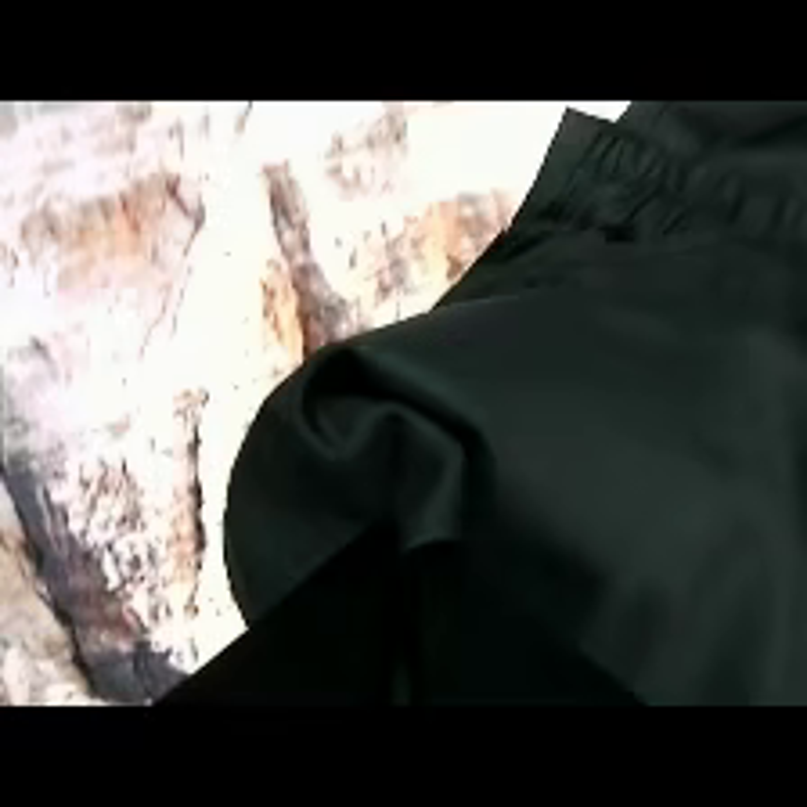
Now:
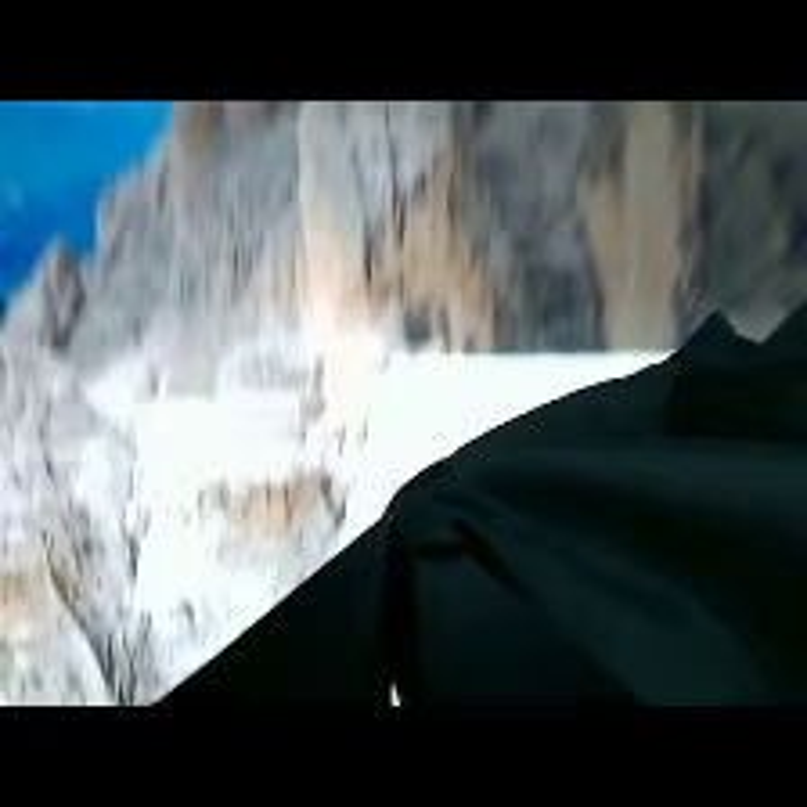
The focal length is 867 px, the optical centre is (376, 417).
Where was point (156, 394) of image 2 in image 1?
out of view
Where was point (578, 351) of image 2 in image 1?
out of view
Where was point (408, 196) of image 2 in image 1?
out of view
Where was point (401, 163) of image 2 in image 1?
out of view
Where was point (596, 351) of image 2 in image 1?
out of view
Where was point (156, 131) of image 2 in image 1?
out of view
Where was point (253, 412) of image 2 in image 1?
[24, 164]
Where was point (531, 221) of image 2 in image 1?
out of view
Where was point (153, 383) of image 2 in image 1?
out of view
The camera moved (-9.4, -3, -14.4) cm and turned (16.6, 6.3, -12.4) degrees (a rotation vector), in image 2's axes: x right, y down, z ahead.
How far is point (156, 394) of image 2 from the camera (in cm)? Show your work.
In image 1: out of view, so can't triangulate
Depth by eye ~ 48.7 cm
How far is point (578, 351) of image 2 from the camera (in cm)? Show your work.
In image 1: out of view, so can't triangulate
Depth by eye ~ 51.6 cm
